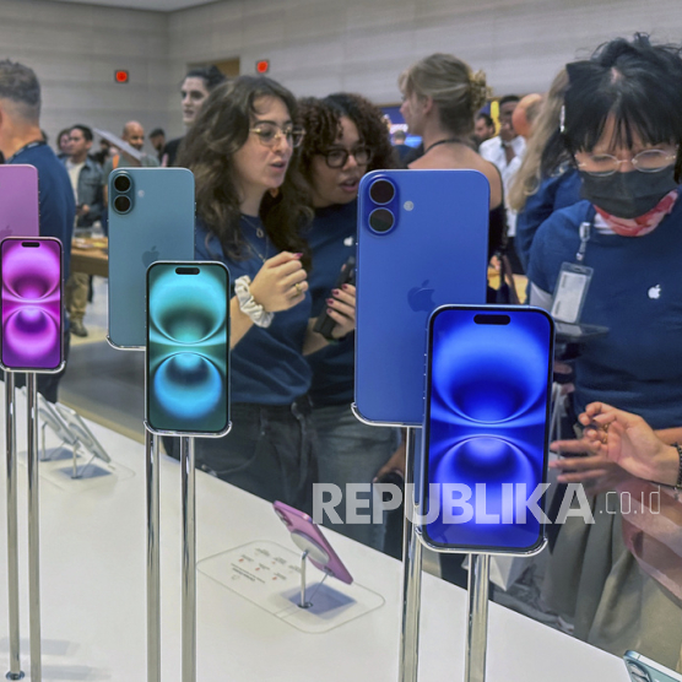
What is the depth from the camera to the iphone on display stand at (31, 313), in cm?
88.4
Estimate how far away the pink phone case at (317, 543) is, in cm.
100.9
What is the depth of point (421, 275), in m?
0.652
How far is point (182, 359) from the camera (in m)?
0.710
